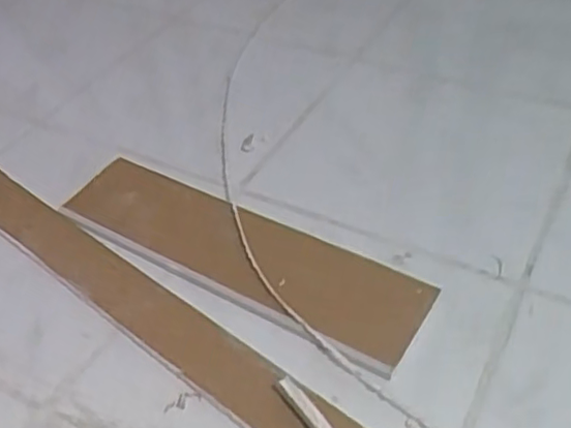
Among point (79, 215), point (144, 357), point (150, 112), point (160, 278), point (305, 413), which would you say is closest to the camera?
point (305, 413)

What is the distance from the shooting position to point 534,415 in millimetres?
519

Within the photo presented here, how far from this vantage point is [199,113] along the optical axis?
1212 millimetres

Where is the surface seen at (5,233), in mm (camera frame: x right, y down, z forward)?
(-293, 20, 683)

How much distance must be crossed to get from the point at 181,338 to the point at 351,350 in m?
0.15

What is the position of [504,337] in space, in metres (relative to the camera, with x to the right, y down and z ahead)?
(0.186, 0.105, 0.574)

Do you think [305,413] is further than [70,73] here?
No

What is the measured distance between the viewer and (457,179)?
3.015ft

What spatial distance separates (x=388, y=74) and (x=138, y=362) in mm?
457

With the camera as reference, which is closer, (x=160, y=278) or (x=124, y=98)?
(x=160, y=278)

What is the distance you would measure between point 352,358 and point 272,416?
86mm

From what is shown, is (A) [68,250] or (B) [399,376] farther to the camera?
(A) [68,250]

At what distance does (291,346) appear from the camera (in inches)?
22.15

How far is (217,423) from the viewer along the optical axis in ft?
1.71

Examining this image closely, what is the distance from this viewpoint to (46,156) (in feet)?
2.73

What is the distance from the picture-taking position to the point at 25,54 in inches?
37.35

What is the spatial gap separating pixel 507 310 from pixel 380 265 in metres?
0.12

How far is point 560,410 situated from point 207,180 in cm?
41.1

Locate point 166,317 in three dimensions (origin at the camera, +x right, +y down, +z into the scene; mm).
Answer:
(-107, 93, 590)

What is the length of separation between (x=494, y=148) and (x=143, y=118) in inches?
25.59

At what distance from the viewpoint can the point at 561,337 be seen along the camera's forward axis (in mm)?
573

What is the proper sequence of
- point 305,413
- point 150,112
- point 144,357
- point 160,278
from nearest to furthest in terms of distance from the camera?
point 305,413 → point 144,357 → point 160,278 → point 150,112

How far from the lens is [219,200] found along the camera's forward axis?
0.70 m
